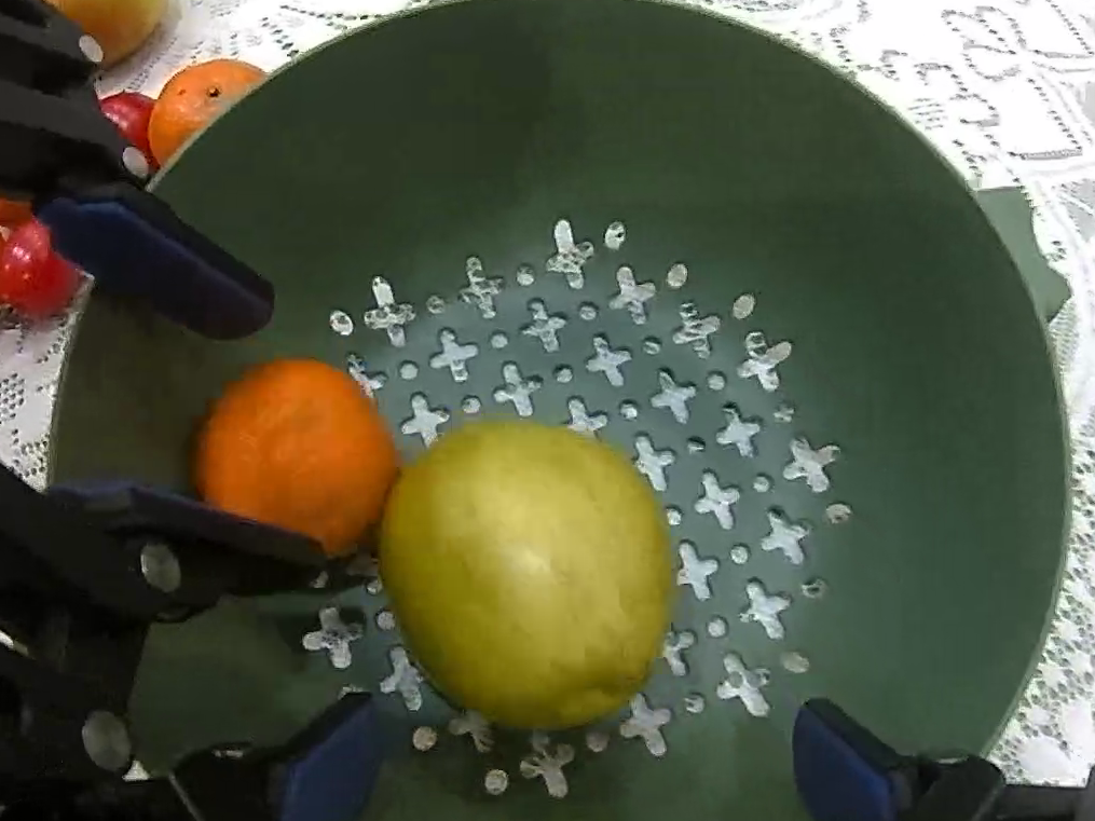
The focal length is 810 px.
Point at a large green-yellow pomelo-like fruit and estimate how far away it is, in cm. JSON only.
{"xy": [527, 565], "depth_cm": 14.8}
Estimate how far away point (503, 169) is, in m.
0.20
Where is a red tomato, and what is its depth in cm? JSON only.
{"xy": [36, 278], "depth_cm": 19.7}
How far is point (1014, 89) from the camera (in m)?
0.27
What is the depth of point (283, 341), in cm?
19.3
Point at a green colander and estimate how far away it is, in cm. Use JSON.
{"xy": [629, 219], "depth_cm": 21.7}
